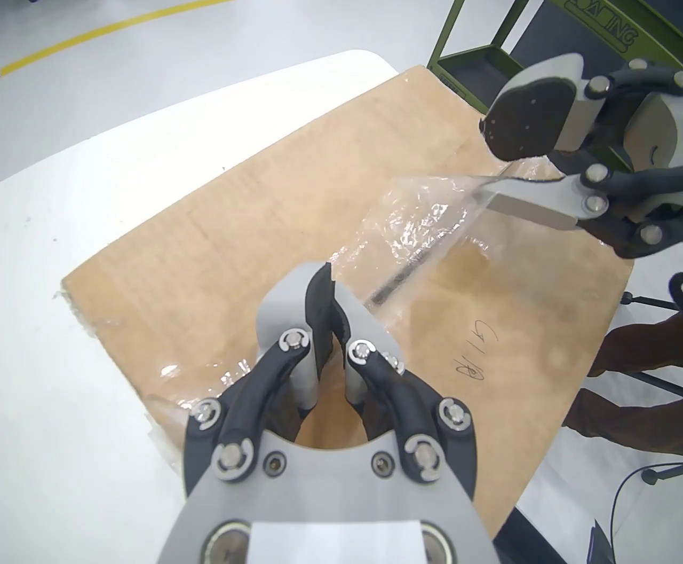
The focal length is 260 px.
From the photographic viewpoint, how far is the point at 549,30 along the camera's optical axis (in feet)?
2.81

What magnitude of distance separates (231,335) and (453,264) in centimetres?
13.5

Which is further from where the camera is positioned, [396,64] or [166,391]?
[396,64]

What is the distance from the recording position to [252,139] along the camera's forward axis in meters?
0.37

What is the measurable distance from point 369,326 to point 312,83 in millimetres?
489

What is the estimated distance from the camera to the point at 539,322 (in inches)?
6.00

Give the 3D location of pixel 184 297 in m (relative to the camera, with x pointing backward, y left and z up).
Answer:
(-0.131, 0.077, -0.007)

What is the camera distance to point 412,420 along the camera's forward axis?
2.61 inches

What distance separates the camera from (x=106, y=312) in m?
0.12

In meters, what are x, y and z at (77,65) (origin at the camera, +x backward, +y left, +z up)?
(-1.143, 1.317, 1.130)

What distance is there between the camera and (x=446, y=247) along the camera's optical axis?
15.5 cm

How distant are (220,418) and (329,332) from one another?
0.06 m

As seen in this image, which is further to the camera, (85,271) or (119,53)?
(119,53)

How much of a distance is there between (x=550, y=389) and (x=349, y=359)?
0.444 ft

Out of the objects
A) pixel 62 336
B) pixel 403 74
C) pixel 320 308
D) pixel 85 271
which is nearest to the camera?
pixel 320 308

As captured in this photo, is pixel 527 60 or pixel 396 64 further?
pixel 396 64

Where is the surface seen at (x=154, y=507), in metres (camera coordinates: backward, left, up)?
(-0.223, 0.169, -0.212)

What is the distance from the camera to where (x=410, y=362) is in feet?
0.44

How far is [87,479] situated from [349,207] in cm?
35.0

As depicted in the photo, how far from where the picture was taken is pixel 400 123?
0.19 meters

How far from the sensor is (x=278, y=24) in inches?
56.26

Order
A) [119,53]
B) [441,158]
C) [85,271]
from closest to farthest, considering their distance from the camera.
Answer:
[85,271], [441,158], [119,53]

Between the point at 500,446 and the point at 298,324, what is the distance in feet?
0.41
